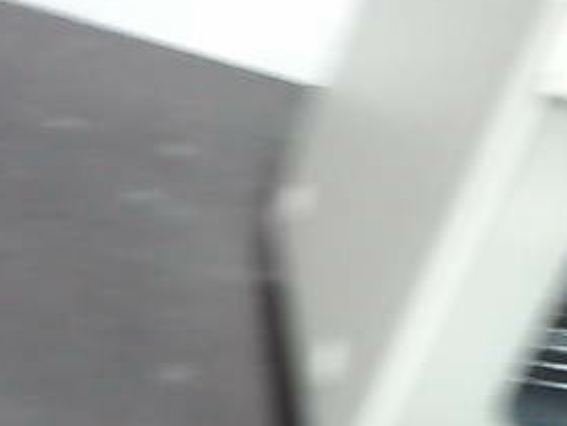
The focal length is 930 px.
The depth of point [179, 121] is 623 millimetres.
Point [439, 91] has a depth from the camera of 267 millimetres.
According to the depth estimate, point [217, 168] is 575 millimetres from the camera.
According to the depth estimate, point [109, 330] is 394 millimetres from the camera.
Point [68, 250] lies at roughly 442 millimetres from the camera.
